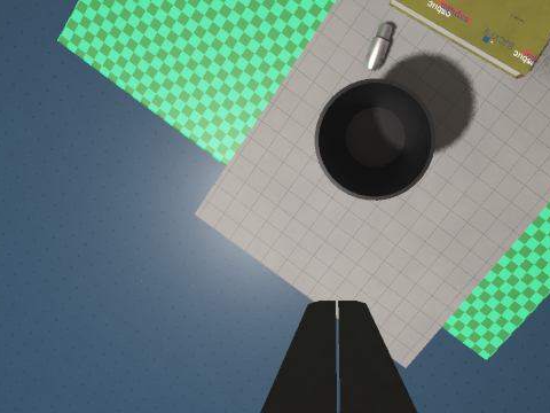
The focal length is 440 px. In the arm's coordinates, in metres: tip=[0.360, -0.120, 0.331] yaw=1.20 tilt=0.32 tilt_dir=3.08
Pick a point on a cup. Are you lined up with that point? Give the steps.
Cup: pixel (375, 139)
Where the gripper would land: (366, 179)
Gap right in the image ~ 0.007 m
Gap up in the image ~ 0.034 m
Image right, in the arm's axes = (cos(yaw), sin(yaw)) = (cos(1.20), sin(1.20)) = (0.362, 0.932)
Image up, in the arm's axes = (-sin(yaw), cos(yaw)) = (-0.932, 0.362)
Move = gap right * image right + gap up * image up = 0.007 * (0.362, 0.932) + 0.034 * (-0.932, 0.362) = (-0.029, 0.019) m
Target = tip + move = (0.360, -0.120) + (-0.029, 0.019) = (0.331, -0.101) m
Length of the move = sqrt((-0.029)**2 + 0.019**2) = 0.035 m
Lined up (within 0.02 m)? 0.035 >= 0.02, so no
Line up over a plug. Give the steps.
Plug: pixel (378, 47)
Where the gripper would land: (366, 179)
Gap right in the image ~ 0.010 m
Gap up in the image ~ 0.115 m
Image right, in the arm's axes = (cos(yaw), sin(yaw)) = (cos(1.20), sin(1.20)) = (0.362, 0.932)
Image up, in the arm's axes = (-sin(yaw), cos(yaw)) = (-0.932, 0.362)
Move = gap right * image right + gap up * image up = 0.010 * (0.362, 0.932) + 0.115 * (-0.932, 0.362) = (-0.104, 0.051) m
Target = tip + move = (0.360, -0.120) + (-0.104, 0.051) = (0.256, -0.069) m
Length of the move = sqrt((-0.104)**2 + 0.051**2) = 0.116 m
Lined up before the move (within 0.02 m)? 0.116 >= 0.02, so no
